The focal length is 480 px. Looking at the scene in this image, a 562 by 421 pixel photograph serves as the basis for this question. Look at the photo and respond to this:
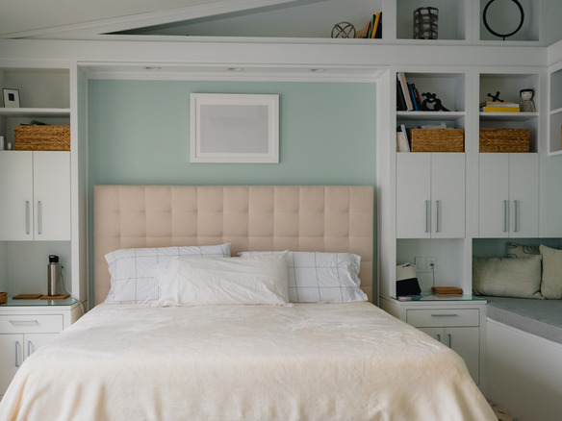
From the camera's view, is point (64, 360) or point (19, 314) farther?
point (19, 314)

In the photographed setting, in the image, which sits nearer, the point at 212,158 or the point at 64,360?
the point at 64,360

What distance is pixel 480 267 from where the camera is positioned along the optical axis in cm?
372

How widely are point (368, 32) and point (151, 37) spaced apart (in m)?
1.62

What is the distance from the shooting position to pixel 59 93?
3679 mm

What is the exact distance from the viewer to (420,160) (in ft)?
11.7

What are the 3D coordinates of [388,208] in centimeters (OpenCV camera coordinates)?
(81, -2, 361)

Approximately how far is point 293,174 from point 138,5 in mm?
1647

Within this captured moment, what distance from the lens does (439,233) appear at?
360 cm

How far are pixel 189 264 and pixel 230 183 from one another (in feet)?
2.75

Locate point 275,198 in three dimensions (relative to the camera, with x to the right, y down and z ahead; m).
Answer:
(-0.04, -0.09, 3.64)

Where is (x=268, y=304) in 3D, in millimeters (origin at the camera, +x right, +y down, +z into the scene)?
(-86, 619, 3153)

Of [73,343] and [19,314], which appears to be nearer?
[73,343]

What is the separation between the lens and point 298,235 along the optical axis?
3.67 metres

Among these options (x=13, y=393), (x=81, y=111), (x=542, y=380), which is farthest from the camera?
(x=81, y=111)

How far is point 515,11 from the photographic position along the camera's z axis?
3.81 metres

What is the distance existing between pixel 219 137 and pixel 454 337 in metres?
2.30

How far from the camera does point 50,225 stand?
342 cm

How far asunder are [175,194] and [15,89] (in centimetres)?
138

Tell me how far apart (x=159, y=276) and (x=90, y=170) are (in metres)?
1.07

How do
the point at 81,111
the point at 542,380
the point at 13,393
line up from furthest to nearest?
the point at 81,111
the point at 542,380
the point at 13,393

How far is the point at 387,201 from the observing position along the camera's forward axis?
363 centimetres

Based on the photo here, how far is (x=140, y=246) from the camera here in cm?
358
